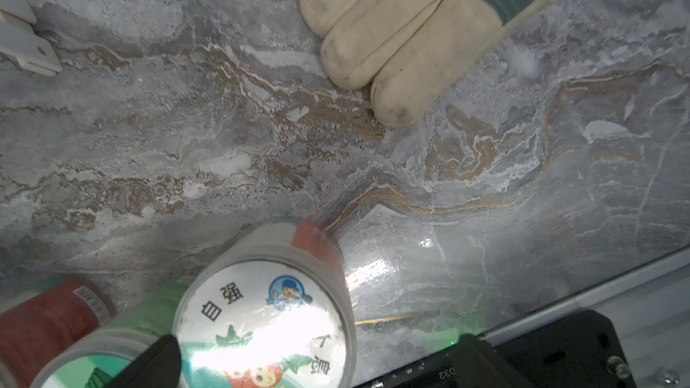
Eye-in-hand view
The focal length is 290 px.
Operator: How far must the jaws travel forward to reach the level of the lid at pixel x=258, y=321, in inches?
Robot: Counting only the direction the gripper points, the lid at pixel x=258, y=321 is ahead of the jaw tips by 0.8 inches.
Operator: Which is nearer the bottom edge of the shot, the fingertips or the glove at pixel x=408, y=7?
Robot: The fingertips are closer to the bottom edge than the glove at pixel x=408, y=7.
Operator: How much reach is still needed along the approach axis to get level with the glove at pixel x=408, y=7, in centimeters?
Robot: In the pointing direction, the distance still to close between the jaws and the glove at pixel x=408, y=7 is 15.9 centimeters.
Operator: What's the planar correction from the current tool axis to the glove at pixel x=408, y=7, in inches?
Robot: The in-plane displacement from the gripper axis to the glove at pixel x=408, y=7 amounts to 2.2 inches to the right and 4.1 inches up.
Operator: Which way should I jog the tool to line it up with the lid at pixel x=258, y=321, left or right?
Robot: For alignment with the lid at pixel x=258, y=321, the direction of travel is left.
